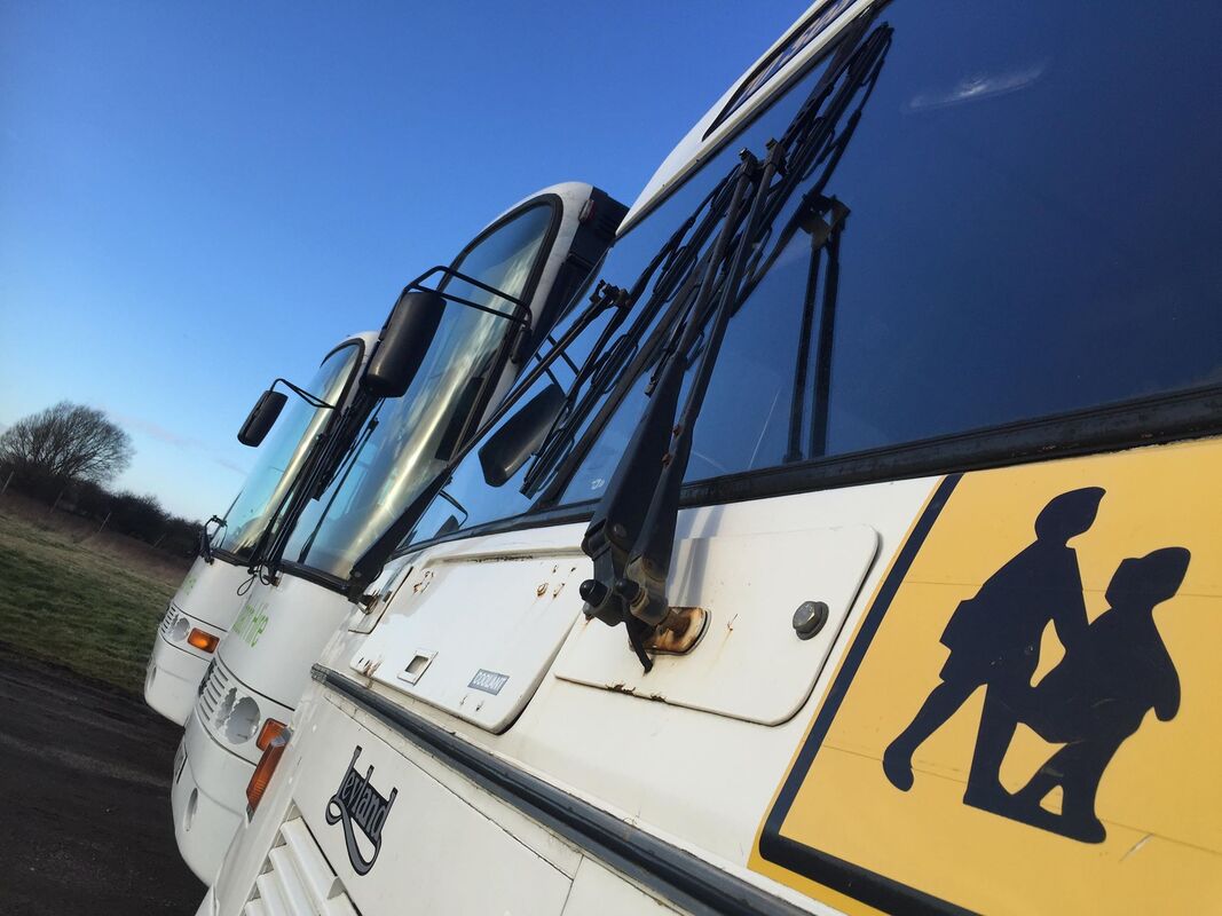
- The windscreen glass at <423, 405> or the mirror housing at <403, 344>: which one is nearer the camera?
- The mirror housing
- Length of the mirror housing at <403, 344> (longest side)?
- 39 cm
